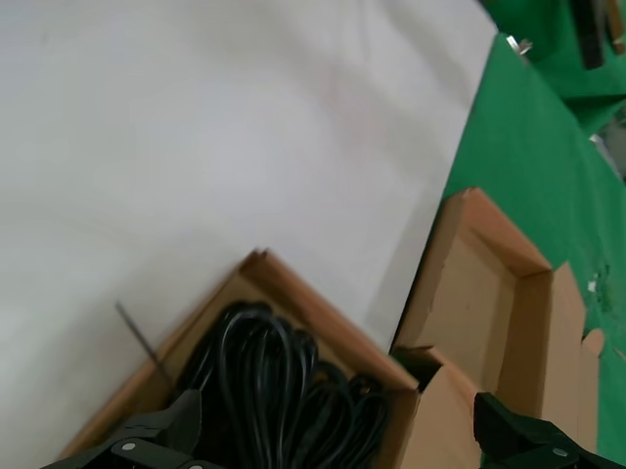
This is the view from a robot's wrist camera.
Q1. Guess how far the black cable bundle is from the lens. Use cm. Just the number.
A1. 27

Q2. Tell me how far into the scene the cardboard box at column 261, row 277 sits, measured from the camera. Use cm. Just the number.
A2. 30

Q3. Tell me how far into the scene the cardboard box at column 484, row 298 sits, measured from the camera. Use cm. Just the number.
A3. 51

